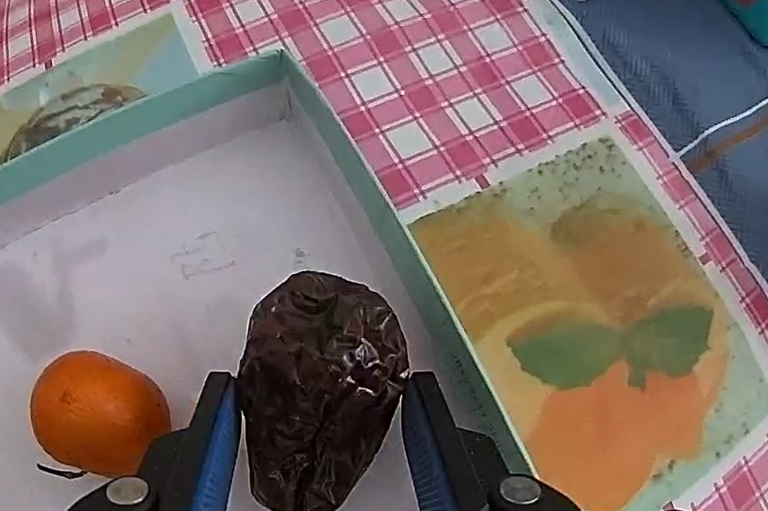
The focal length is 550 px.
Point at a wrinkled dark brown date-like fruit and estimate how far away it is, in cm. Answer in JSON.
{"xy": [323, 404], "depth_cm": 10.7}
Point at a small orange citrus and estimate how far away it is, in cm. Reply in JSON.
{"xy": [99, 413], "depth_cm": 11.3}
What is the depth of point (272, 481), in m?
0.111
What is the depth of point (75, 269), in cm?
16.6
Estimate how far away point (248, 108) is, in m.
0.172
